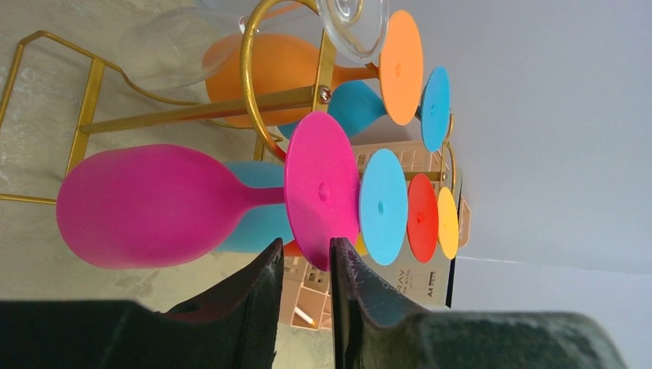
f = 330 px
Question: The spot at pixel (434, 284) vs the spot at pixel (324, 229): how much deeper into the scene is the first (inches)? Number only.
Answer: 13.2

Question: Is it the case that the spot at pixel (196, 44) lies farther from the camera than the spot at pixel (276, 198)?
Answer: yes

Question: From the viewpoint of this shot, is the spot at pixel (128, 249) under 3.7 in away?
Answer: no

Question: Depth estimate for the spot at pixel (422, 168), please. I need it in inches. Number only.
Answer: 20.2

